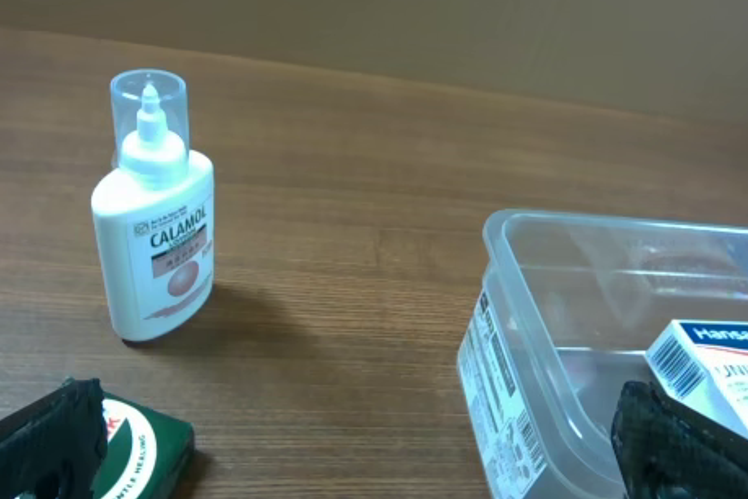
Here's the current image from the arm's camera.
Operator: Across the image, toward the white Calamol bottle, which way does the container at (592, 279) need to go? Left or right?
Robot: left
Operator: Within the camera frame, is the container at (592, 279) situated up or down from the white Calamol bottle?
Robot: down
